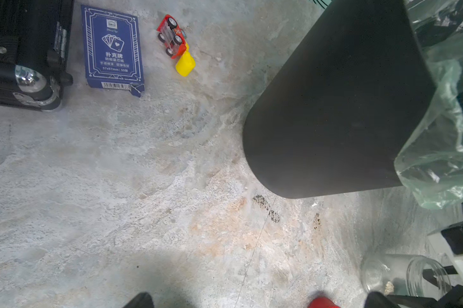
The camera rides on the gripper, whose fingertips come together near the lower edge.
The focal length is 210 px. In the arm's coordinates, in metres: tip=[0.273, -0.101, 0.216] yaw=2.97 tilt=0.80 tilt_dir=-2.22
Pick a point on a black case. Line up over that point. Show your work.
Black case: pixel (12, 19)
Where the gripper would land: (190, 254)
Gap right in the image ≈ -0.174 m
Gap up in the image ≈ 0.200 m
Image right, in the arm's axes = (cos(yaw), sin(yaw)) = (cos(2.97), sin(2.97)) = (-0.985, 0.171)
Image up, in the arm's axes = (-sin(yaw), cos(yaw)) = (-0.171, -0.985)
Move = gap right × image right + gap up × image up = -0.174 × (-0.985, 0.171) + 0.200 × (-0.171, -0.985) = (0.137, -0.227) m
Target = tip + move = (0.273, -0.101) + (0.137, -0.227) = (0.410, -0.328) m
Distance to move = √(0.137² + (-0.227)²) = 0.265 m
Lined up before the move (within 0.02 m)? 0.265 ≥ 0.02, so no
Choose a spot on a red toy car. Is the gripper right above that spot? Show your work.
Red toy car: pixel (172, 36)
Where the gripper would land: (190, 254)
Gap right in the image ≈ -0.046 m
Gap up in the image ≈ 0.271 m
Image right, in the arm's axes = (cos(yaw), sin(yaw)) = (cos(2.97), sin(2.97)) = (-0.985, 0.171)
Image up, in the arm's axes = (-sin(yaw), cos(yaw)) = (-0.171, -0.985)
Move = gap right × image right + gap up × image up = -0.046 × (-0.985, 0.171) + 0.271 × (-0.171, -0.985) = (-0.001, -0.275) m
Target = tip + move = (0.273, -0.101) + (-0.001, -0.275) = (0.272, -0.376) m
Distance to move = √((-0.001)² + (-0.275)²) = 0.275 m
Lined up (within 0.02 m)? 0.275 ≥ 0.02, so no
